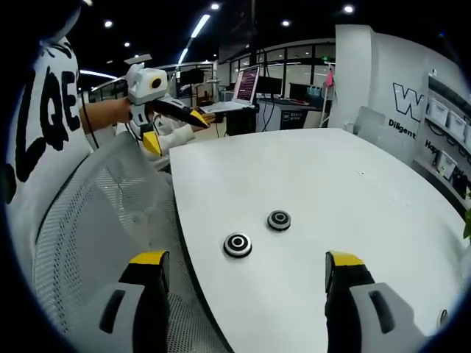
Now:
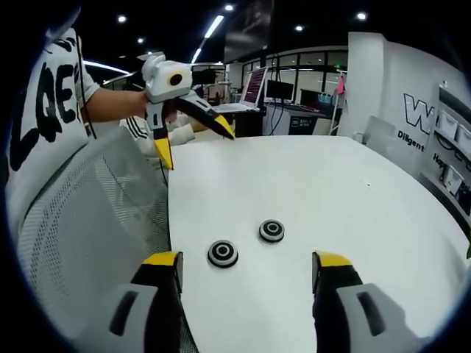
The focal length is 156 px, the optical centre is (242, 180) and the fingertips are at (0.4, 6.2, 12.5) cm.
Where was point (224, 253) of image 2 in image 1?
[239, 244]
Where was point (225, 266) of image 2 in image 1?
[240, 256]
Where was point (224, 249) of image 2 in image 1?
[239, 240]
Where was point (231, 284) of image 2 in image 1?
[247, 274]
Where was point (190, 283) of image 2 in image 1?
[210, 275]
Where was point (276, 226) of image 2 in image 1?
[283, 216]
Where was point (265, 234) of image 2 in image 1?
[273, 223]
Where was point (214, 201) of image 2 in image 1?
[220, 196]
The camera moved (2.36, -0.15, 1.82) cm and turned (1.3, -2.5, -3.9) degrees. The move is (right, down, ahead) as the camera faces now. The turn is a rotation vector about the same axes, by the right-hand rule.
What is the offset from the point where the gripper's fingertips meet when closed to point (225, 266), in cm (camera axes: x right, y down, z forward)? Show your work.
In image 1: (240, 256)
Lens distortion: too large to triangulate
Depth: about 19.7 cm
Right of the camera: about -2.4 cm
Down from the camera: about 12.3 cm
From the fingertips = (right, down, depth) - fingertips = (-2.4, 12.3, 19.7) - (0.4, 6.2, 12.5) = (-2.8, 6.1, 7.2) cm
Between the fingers? no
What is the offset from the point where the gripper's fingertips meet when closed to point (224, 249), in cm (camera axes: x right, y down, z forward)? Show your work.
In image 1: (239, 240)
Lens distortion: small
With the camera's turn undone = (239, 240) rotated by (-1.3, 2.5, 3.9) degrees = (242, 244)
Disparity in x = 242 - 224 = 18 px
Pixels from centre = 242 - 242 = 0 px
Depth = (focal length * move right - pixels from centre * move ahead) / disparity = (156 * 2.36 - 0 * 1.82) / 18 = (368.16 - 0) / 18 = 368.16 / 18 = 20.5 cm
Right of the camera: about -2.5 cm
Down from the camera: about 9.8 cm
From the fingertips = (right, down, depth) - fingertips = (-2.5, 9.8, 20.5) - (0.4, 6.2, 12.5) = (-2.9, 3.6, 8.0) cm
Between the fingers? no
